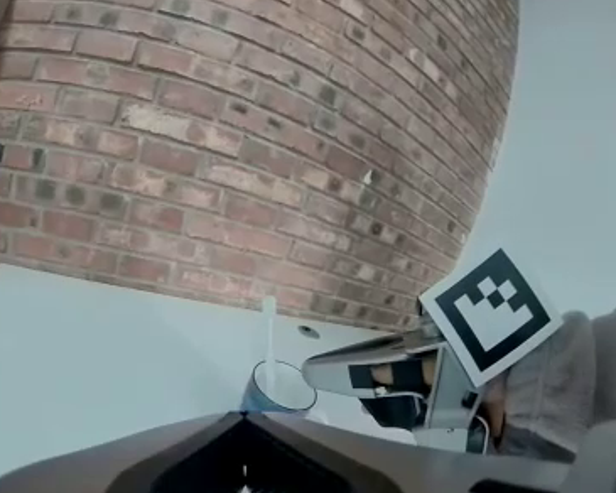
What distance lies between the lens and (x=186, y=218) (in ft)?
1.53

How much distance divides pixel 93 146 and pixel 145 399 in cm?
43.7

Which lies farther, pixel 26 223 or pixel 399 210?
pixel 399 210

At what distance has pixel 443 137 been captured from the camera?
715mm

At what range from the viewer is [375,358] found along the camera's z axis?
178mm

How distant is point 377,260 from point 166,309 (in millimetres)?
561

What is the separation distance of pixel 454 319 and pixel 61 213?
58.6 cm

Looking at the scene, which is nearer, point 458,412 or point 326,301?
point 458,412

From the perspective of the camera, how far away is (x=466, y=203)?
848mm

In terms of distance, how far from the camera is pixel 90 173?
1.166 feet

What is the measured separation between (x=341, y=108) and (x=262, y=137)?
19.3 centimetres

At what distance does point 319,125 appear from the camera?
21.32 inches

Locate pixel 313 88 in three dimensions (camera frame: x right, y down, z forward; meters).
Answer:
(0.022, -0.327, 0.511)

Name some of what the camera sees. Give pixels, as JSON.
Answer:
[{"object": "cup", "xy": [280, 392]}]

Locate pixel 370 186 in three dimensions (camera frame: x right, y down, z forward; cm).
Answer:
(15.4, -14.7, 64.5)

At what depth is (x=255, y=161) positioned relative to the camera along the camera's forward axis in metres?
0.50

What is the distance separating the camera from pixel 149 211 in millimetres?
427

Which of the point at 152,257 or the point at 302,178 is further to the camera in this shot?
the point at 302,178
